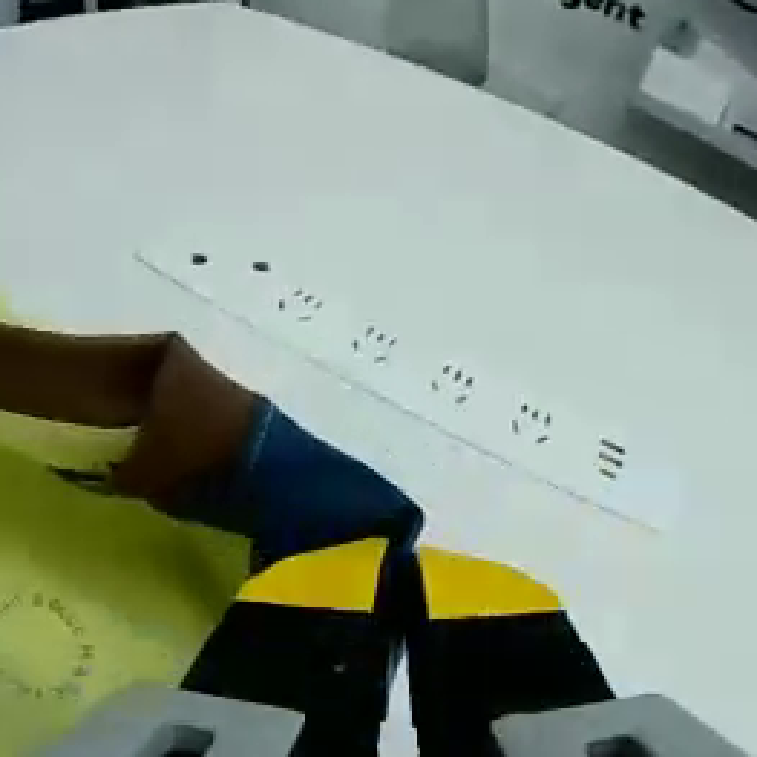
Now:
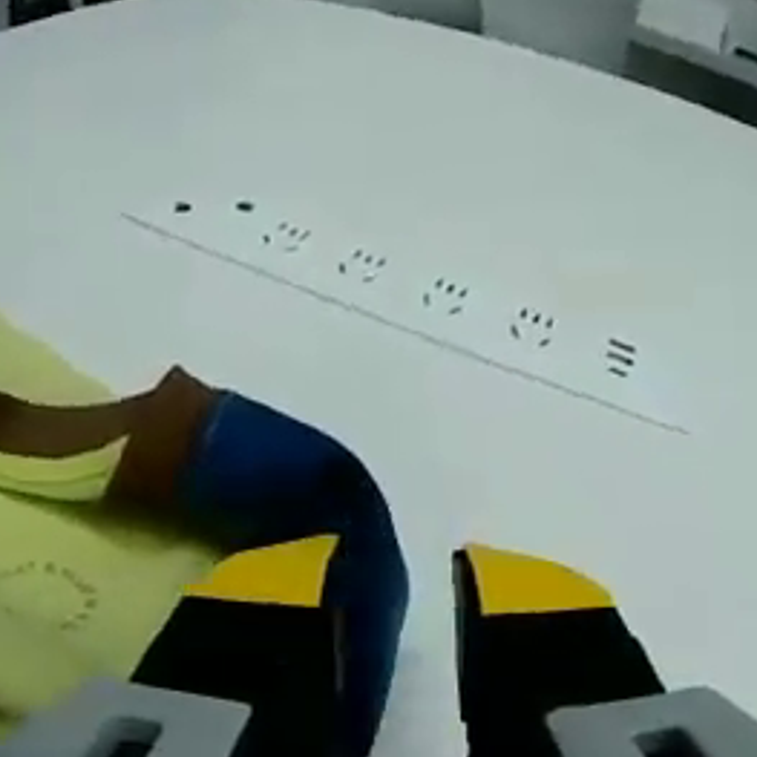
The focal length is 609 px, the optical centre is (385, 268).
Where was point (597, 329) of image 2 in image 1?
[589, 429]
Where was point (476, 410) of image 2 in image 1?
[476, 503]
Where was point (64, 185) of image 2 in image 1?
[76, 213]
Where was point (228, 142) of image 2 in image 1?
[243, 187]
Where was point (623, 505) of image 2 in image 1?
[604, 604]
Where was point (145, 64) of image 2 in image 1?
[161, 85]
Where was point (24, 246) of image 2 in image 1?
[32, 277]
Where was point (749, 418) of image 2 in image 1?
[724, 524]
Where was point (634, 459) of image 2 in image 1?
[617, 560]
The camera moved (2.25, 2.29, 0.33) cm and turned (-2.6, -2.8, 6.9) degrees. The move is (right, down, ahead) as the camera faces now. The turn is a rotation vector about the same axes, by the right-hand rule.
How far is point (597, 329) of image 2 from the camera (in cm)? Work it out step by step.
Match in image 1: (589, 429)
Lens distortion: too large to triangulate
Depth: about 27.3 cm
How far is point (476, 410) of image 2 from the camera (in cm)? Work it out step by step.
Match in image 1: (476, 503)
Lens distortion: too large to triangulate
Depth: about 22.1 cm
